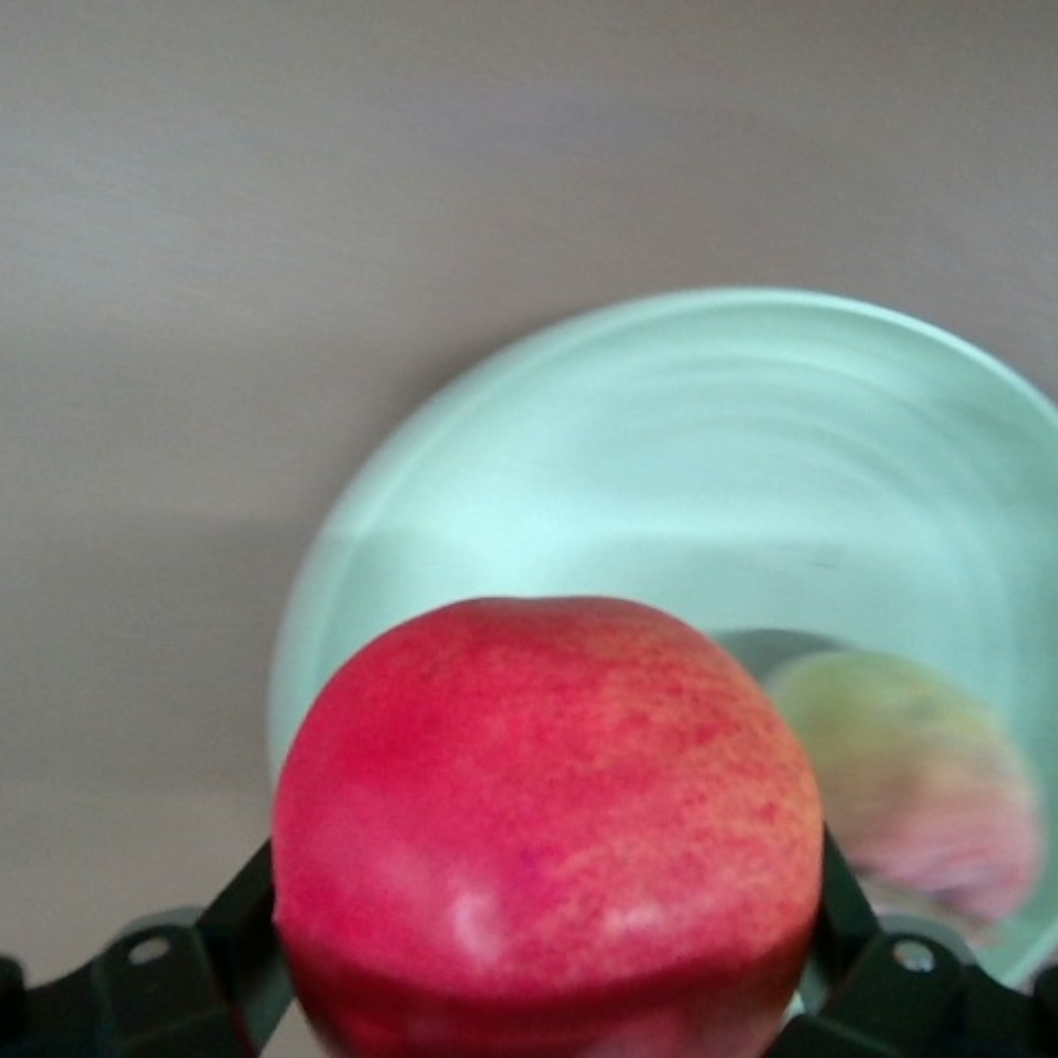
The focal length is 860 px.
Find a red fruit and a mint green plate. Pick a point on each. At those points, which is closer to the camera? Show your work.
Red fruit: pixel (549, 814), depth ≈ 10.2 cm
Mint green plate: pixel (794, 461), depth ≈ 22.2 cm
Comparison: 10.2 < 22.2
Closer: red fruit
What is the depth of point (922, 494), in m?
0.23
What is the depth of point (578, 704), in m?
0.11
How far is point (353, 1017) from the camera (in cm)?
10.5
